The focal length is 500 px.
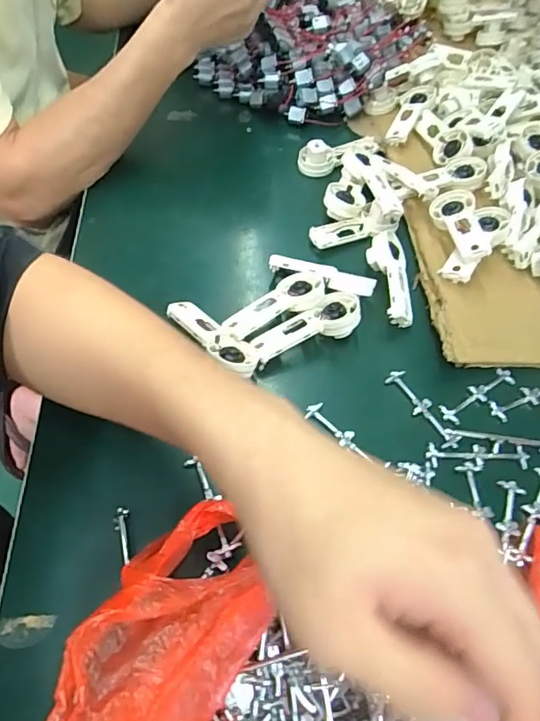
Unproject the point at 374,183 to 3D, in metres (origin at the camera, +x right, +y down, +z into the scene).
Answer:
(0.100, -0.170, 0.477)

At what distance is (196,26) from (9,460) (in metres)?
0.908

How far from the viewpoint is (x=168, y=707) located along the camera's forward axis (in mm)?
218

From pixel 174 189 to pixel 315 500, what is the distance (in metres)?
0.506

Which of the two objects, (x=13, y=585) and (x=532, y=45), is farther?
(x=532, y=45)

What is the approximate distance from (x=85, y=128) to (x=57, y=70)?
0.901 ft

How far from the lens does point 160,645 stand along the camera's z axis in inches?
9.08

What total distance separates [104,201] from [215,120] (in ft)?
0.594

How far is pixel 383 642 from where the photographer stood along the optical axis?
160 mm

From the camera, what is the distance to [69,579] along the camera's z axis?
299mm

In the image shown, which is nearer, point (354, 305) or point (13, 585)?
point (13, 585)

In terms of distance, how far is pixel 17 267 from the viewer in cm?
29.5

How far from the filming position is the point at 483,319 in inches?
16.33

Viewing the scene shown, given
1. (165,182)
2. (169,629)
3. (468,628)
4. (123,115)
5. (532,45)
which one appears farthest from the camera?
(532,45)

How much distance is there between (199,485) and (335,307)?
6.85 inches

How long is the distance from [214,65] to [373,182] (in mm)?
325

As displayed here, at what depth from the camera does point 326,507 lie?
177mm

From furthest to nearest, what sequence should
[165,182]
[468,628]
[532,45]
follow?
1. [532,45]
2. [165,182]
3. [468,628]

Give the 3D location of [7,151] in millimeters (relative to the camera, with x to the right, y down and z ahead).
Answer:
(-244, -194, 463)

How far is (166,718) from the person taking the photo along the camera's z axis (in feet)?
0.707

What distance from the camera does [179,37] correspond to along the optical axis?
491 mm

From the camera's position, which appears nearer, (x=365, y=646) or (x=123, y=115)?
(x=365, y=646)

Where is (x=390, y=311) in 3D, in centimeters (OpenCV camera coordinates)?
(10.0, -4.1, 41.2)
